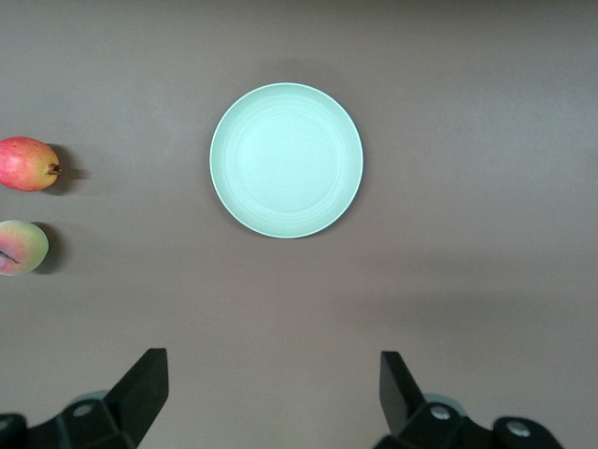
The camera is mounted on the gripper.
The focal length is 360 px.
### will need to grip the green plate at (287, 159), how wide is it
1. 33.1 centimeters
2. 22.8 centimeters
2. 22.8 centimeters

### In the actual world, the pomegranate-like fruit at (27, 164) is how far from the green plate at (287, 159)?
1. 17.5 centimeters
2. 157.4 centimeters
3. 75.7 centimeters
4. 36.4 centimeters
4. 36.4 centimeters

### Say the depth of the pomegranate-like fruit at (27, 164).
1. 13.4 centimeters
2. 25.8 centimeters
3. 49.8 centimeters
3. 49.8 centimeters

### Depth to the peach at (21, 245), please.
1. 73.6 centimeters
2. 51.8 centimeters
2. 51.8 centimeters

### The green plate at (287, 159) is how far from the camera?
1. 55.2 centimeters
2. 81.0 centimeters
1. 55.2 centimeters

